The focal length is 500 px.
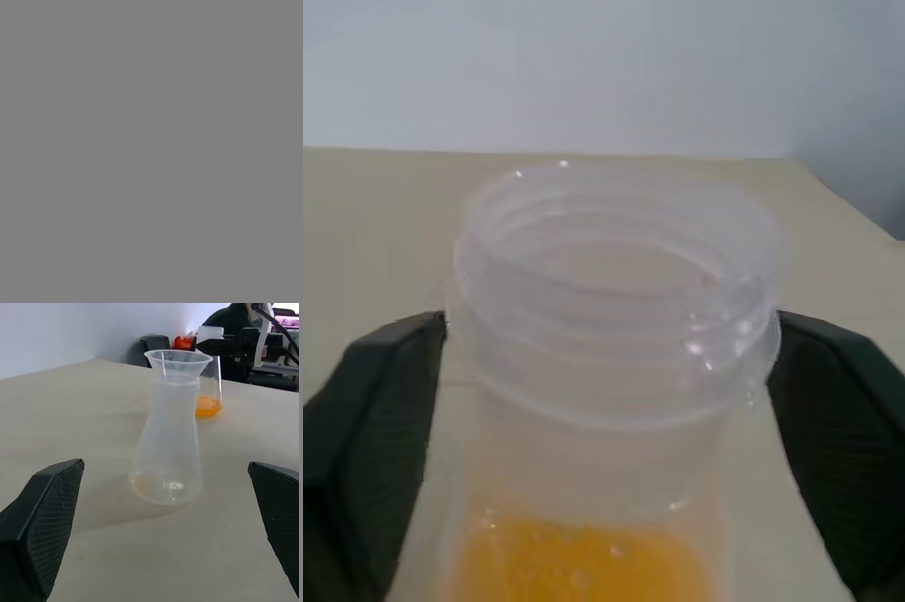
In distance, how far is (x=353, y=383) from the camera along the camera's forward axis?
65mm

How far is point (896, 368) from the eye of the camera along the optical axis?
7.2 cm

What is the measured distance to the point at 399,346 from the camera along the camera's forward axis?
73 mm

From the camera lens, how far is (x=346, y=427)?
2.30 inches

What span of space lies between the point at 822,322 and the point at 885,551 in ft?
0.116

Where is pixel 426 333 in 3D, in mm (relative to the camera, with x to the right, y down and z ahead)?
(-31, 6, 84)

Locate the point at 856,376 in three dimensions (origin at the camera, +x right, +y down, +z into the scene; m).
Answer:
(0.036, 0.011, 0.071)

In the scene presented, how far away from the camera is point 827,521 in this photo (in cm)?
7.5

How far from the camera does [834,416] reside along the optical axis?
75mm

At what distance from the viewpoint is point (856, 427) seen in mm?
70

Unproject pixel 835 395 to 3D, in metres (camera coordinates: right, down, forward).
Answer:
(0.034, 0.014, 0.075)

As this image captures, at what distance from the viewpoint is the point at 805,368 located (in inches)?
3.23

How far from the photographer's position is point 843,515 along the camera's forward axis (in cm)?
7.2
